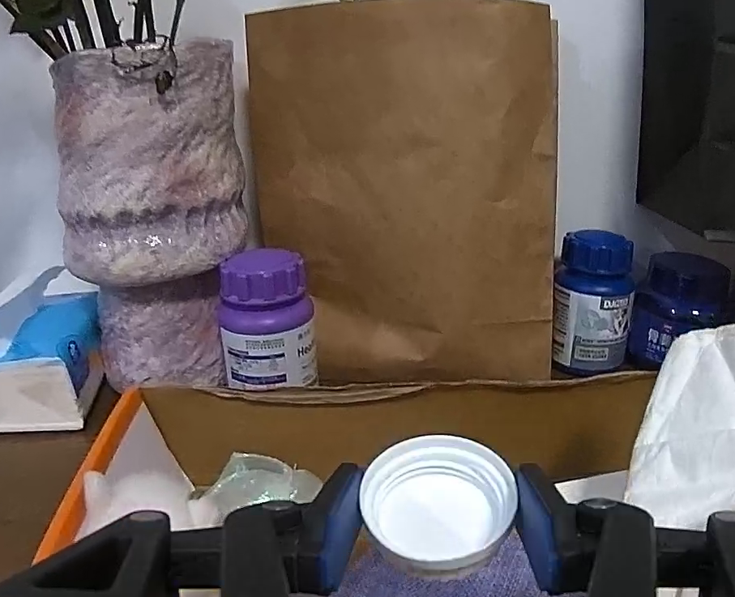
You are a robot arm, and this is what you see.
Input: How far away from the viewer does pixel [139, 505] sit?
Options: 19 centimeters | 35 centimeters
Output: 19 centimeters
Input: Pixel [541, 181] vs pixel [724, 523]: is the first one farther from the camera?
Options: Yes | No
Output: Yes
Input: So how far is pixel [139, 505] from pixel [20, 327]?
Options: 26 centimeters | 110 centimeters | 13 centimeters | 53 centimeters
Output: 26 centimeters
